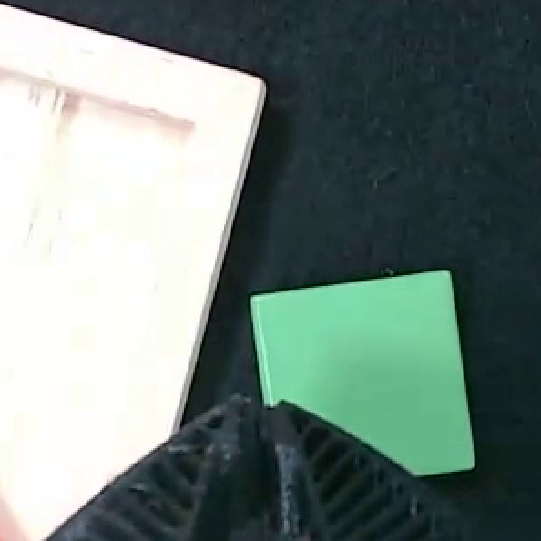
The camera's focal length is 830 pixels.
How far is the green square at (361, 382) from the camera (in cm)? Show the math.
Real size ≈ 3.7 cm
Edge pixels: (260, 396), (463, 369)
Size in pixels = √((463 − 260)² + (396 − 369)²) = 205 px
Distance = focal length × real size / size in pixels = 830 × 3.7 / 205 = 15.0 cm
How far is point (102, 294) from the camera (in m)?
0.154
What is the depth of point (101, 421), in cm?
15.4
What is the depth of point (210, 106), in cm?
15.2
